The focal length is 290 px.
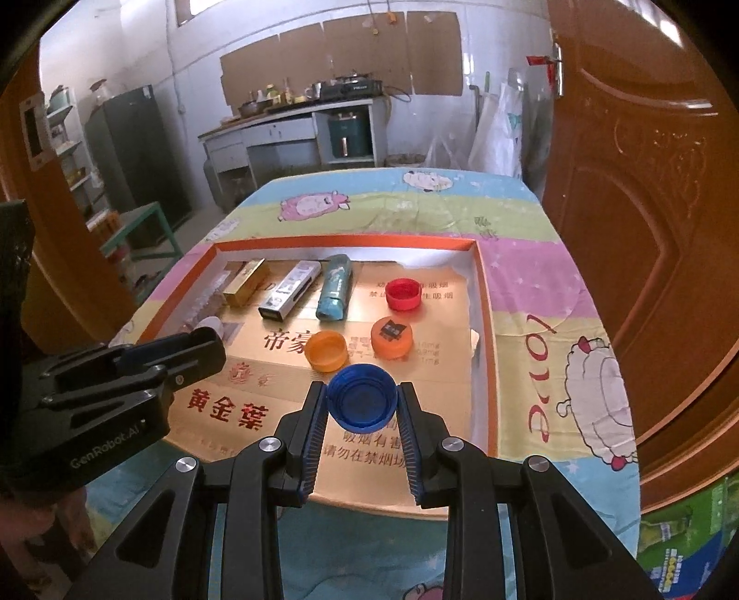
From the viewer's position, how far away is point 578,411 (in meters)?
0.15

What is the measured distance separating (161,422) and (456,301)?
0.22 metres

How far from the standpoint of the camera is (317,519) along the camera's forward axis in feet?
0.44

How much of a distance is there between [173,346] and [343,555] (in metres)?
0.17

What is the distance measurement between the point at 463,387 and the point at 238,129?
191.0cm

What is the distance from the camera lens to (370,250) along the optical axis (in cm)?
28.0

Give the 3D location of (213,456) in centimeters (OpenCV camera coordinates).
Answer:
(-10.7, 10.0, 16.4)

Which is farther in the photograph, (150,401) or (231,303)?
(231,303)

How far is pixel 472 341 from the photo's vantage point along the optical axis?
0.20 metres

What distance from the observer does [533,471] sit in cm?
6.0

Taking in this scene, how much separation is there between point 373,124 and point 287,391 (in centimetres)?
154.1

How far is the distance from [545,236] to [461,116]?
171.8 cm

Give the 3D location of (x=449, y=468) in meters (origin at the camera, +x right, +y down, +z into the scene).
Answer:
(0.025, 0.044, 0.072)

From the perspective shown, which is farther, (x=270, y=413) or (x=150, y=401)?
(x=270, y=413)

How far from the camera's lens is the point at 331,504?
0.13m

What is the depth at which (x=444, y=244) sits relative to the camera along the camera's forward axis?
10.14 inches

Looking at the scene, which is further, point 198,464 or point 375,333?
point 375,333

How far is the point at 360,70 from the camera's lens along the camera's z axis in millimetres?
1396

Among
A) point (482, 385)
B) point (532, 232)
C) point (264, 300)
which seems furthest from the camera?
point (532, 232)

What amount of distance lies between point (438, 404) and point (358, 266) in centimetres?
16.2

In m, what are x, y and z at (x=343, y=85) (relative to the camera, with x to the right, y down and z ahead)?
(-0.112, -1.223, 1.144)

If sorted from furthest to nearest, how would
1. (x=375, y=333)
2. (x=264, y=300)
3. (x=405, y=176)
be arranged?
(x=405, y=176), (x=264, y=300), (x=375, y=333)

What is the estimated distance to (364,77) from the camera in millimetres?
1152
